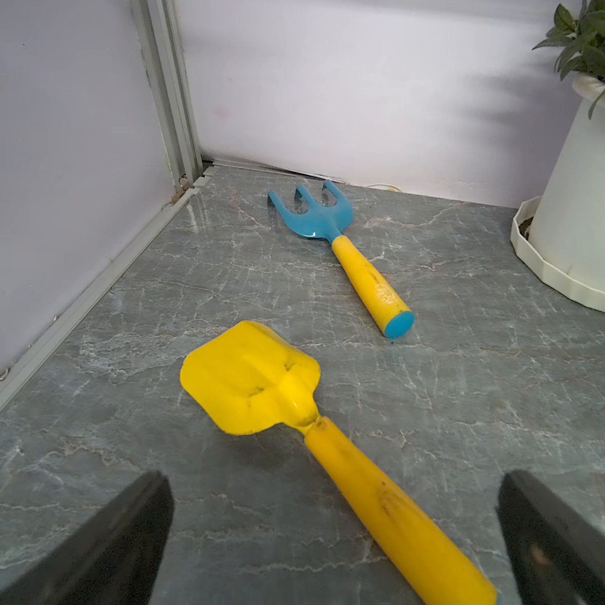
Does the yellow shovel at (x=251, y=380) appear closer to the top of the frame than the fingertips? Yes.
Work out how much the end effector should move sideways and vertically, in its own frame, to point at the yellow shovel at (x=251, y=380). The in-plane displacement from the gripper axis to the yellow shovel at (x=251, y=380) amounts to 4.5 centimetres left and 4.4 centimetres down.
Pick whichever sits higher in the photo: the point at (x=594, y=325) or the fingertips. The point at (x=594, y=325) is higher in the photo.
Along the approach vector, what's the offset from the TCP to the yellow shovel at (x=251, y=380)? Moving straight along its axis, the tool tip reaches the level of the yellow shovel at (x=251, y=380) after 9.5 centimetres.
